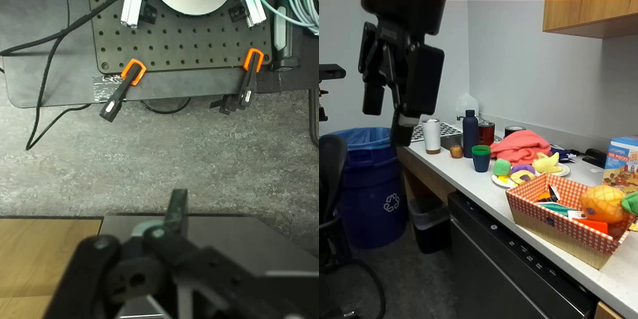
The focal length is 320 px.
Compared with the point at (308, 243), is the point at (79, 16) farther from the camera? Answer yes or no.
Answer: No
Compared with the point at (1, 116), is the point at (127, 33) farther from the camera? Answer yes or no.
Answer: No
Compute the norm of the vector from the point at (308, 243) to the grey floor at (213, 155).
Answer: 65cm
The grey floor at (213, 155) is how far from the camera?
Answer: 138cm
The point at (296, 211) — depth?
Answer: 145cm
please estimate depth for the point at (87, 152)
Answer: 132cm
